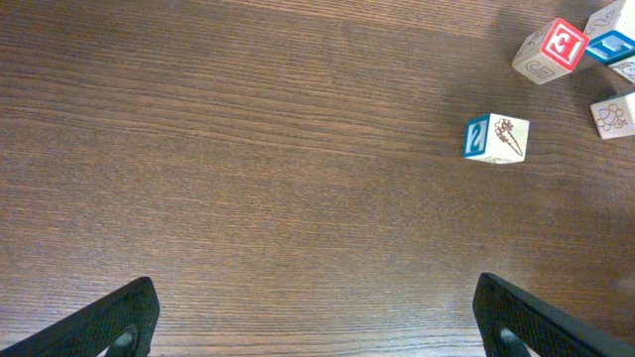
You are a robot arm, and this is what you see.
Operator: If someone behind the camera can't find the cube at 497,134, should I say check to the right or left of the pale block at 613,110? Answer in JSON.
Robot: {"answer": "left"}
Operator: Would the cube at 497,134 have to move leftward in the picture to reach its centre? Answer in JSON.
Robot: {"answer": "yes"}
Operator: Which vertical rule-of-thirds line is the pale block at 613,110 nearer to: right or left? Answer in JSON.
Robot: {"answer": "right"}
